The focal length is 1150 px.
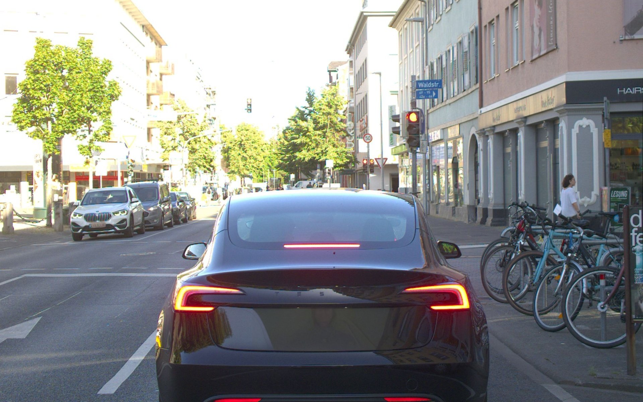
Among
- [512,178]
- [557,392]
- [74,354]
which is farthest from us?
[512,178]

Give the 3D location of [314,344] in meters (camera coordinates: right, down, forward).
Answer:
(-0.02, 0.72, 5.69)

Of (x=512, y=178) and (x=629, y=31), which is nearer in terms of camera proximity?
(x=629, y=31)

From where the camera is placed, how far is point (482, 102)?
41868mm

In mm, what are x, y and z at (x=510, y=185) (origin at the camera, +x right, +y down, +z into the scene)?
(6194, -373, 37241)

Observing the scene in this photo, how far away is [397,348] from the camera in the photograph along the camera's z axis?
5.71 meters

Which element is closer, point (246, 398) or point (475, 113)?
point (246, 398)

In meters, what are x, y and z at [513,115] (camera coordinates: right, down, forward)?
(5.94, -2.48, 35.06)

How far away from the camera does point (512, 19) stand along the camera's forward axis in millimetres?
35660

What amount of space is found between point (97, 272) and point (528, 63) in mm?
17967

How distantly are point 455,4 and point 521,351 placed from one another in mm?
39139

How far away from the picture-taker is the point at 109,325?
12260mm

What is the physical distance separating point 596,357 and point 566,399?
1.95 m

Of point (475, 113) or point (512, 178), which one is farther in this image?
point (475, 113)

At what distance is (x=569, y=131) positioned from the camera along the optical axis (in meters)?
27.7

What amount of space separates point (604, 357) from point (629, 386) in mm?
1343

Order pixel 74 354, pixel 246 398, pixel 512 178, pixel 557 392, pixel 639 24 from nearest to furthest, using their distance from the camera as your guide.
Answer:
pixel 246 398 → pixel 557 392 → pixel 74 354 → pixel 639 24 → pixel 512 178

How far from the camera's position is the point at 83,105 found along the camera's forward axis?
44.1m

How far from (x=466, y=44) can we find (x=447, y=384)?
40.4 m

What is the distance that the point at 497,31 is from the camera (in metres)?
38.8

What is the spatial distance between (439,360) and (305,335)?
68cm

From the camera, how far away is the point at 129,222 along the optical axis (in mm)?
34568

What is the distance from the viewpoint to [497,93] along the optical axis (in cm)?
3851
